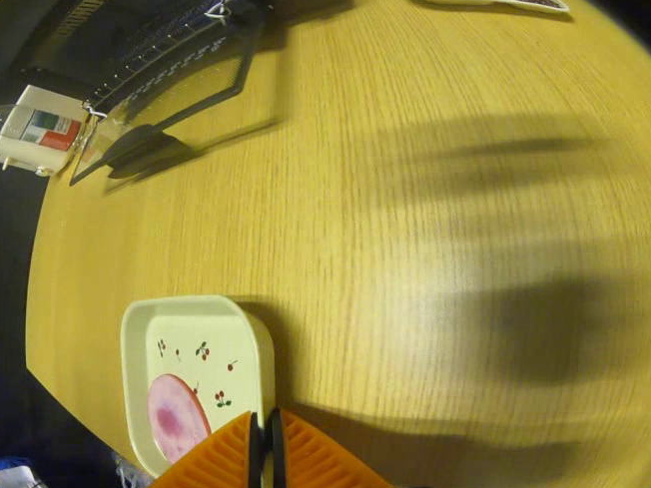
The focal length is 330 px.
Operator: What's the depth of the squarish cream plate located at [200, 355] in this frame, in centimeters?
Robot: 16.9 centimeters
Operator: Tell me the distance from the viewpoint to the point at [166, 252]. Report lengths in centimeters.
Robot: 22.1 centimeters
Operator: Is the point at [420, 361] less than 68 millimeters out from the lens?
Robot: no
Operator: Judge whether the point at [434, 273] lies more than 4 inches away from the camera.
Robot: yes
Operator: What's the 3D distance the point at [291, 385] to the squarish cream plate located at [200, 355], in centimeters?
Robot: 6.1 centimeters
